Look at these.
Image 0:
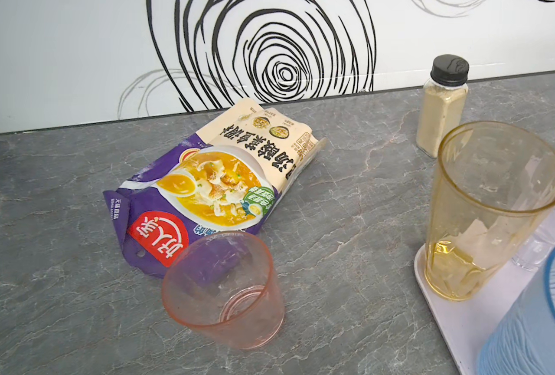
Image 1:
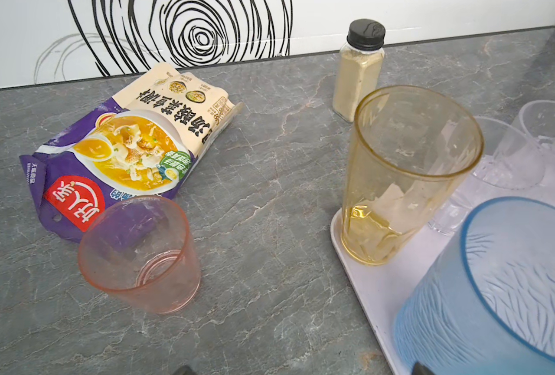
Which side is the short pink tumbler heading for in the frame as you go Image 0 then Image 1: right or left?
Left

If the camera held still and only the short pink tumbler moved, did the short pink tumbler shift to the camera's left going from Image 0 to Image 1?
Yes

